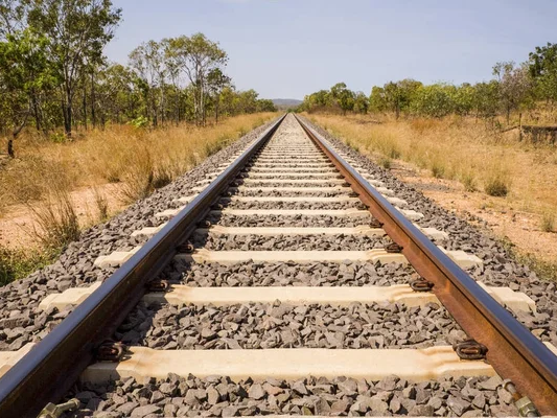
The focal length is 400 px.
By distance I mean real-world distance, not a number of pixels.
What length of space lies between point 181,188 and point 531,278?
13.4 ft

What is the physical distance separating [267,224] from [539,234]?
3285 mm

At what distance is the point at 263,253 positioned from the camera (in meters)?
2.91

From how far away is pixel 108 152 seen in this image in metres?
7.69

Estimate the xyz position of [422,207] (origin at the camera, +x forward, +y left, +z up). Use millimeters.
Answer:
(4508, -1626, 18)

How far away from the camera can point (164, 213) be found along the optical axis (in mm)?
3950

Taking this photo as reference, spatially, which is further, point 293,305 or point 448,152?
point 448,152

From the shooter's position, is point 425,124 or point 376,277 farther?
point 425,124

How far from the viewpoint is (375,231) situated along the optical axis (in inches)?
134

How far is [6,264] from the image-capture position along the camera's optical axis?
3.23 m

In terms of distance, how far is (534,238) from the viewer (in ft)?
14.6

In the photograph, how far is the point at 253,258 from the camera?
2.82m

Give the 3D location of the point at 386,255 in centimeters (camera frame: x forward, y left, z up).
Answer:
(283, -76, -33)

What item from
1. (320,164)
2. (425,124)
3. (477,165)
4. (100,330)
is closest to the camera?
(100,330)

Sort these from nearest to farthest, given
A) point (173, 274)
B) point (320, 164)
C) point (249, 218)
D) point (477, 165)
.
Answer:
point (173, 274), point (249, 218), point (320, 164), point (477, 165)

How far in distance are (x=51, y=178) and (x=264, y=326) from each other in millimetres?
3771

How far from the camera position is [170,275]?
8.57 feet

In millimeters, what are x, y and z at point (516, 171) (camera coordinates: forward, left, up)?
(9955, -5917, 921)

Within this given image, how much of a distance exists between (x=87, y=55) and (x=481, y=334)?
29021 millimetres

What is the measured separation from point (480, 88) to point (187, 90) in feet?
97.2

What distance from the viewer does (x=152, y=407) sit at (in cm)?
145

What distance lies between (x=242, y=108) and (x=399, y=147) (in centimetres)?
6234

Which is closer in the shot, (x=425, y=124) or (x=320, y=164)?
(x=320, y=164)
